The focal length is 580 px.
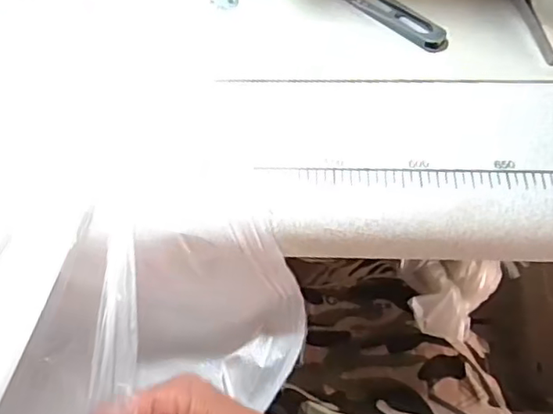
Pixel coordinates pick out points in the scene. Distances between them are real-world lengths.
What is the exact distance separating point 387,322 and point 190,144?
26.8 cm

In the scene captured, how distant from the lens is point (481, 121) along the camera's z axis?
1.157 feet

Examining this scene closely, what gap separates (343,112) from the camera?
0.359 metres

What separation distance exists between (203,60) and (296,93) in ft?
0.211

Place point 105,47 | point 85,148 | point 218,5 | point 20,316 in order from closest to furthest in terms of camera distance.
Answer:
point 20,316
point 85,148
point 105,47
point 218,5

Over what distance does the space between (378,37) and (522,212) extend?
145 mm

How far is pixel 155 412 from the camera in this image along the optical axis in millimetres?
266

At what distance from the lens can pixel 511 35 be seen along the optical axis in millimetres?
388

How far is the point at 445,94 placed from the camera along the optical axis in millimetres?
361

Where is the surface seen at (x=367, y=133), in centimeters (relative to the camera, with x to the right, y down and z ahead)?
(5.4, -4.4, 35.0)

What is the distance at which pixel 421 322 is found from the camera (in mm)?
508

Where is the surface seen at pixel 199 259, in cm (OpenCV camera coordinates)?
(-4.6, 3.2, 34.9)

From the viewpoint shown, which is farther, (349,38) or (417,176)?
(349,38)

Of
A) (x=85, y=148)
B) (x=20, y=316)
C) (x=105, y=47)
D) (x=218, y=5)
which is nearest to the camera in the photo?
(x=20, y=316)

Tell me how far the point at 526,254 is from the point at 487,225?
0.106 feet

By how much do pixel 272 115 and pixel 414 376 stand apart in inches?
9.92

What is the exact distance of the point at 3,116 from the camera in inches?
11.93

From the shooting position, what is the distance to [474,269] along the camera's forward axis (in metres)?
0.496

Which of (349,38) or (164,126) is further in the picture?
(349,38)

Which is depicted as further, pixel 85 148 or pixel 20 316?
pixel 85 148

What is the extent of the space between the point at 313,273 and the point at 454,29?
37.7cm

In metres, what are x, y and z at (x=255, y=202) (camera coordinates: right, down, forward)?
(-0.012, -0.003, 0.335)

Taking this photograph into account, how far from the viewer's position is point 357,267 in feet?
2.127
